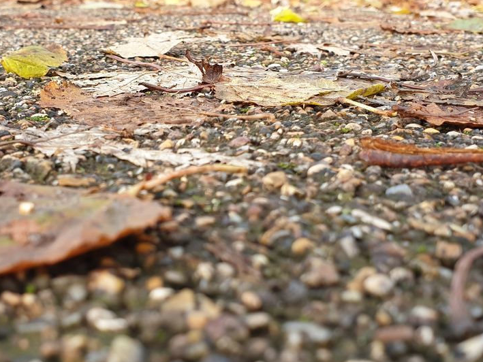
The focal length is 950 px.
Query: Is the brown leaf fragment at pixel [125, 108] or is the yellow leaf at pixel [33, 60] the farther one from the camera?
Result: The yellow leaf.
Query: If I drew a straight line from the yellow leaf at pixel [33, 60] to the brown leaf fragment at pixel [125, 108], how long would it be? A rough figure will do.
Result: 10 cm.
